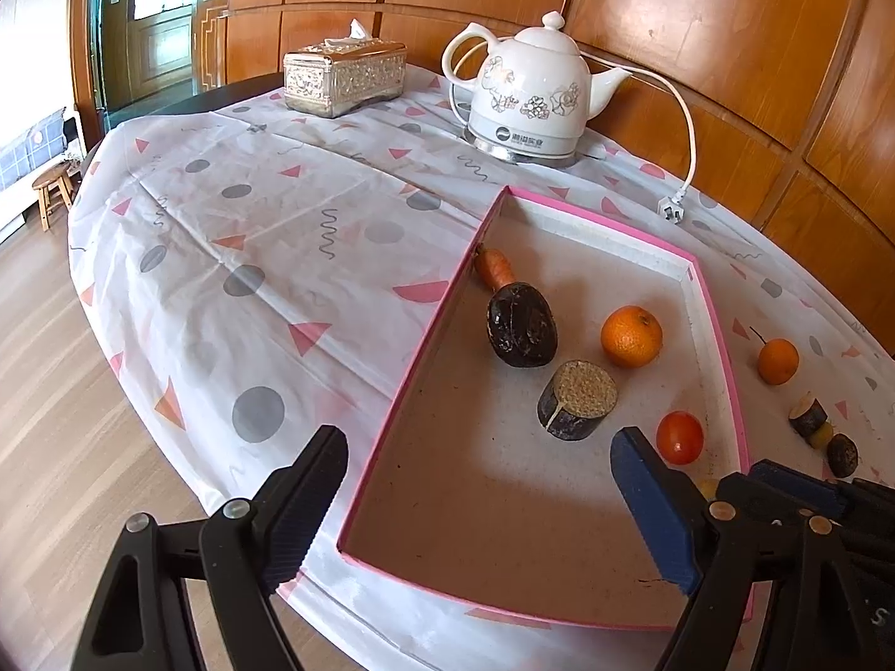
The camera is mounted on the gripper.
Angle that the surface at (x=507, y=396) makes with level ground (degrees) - 1 deg
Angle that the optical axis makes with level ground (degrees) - 49 deg
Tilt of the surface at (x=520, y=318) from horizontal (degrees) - 32 deg
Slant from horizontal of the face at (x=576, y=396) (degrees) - 5 deg
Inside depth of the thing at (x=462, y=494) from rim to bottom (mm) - 24mm
